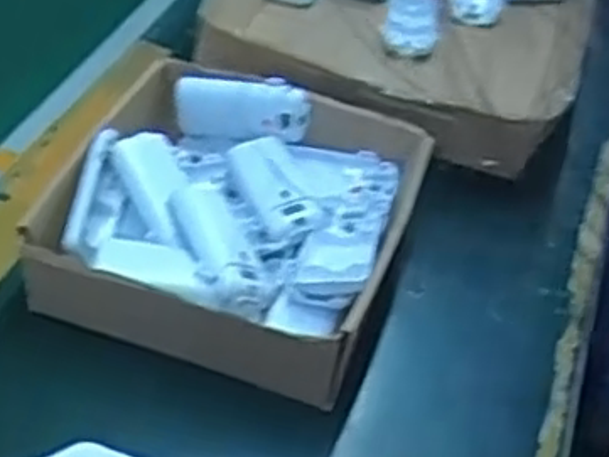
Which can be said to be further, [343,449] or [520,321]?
[520,321]

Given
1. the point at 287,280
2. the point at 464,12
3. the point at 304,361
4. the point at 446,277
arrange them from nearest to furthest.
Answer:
the point at 304,361 < the point at 287,280 < the point at 446,277 < the point at 464,12

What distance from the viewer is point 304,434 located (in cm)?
59.4

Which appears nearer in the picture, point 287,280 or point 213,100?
point 287,280

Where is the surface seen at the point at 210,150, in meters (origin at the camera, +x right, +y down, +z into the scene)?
(-0.068, -0.056, 0.699)

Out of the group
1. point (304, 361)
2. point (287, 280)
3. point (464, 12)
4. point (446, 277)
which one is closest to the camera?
point (304, 361)

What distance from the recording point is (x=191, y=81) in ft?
2.233

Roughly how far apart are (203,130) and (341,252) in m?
0.147

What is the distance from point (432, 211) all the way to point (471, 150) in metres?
0.052

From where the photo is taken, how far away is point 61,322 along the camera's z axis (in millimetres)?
594

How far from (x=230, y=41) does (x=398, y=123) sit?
0.486 ft

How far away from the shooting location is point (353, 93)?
0.697 metres

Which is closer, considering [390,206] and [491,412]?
[491,412]

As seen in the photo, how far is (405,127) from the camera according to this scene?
684 millimetres

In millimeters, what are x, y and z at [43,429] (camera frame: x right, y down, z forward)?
(-160, 123, 599)

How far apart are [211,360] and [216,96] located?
0.204 m

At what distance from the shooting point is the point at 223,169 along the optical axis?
0.682 meters

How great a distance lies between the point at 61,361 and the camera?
598 mm

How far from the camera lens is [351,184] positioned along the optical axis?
2.242ft

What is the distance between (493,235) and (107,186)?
27.6 cm

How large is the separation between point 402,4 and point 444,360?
41.0cm

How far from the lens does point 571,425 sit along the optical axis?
59.2 cm

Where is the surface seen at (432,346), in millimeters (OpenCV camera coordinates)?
(81, 75, 629)
